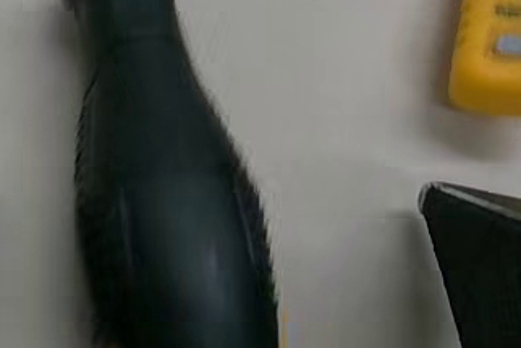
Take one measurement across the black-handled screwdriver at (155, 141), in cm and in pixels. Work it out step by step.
Physical size ~ 2.1 cm
Edge pixels: (77, 155), (225, 129)
Apparent size = sqrt((225 - 77)**2 + (155 - 129)**2) = 150 px
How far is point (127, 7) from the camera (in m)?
0.098
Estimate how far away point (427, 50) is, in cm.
12.0
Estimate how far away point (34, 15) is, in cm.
11.7
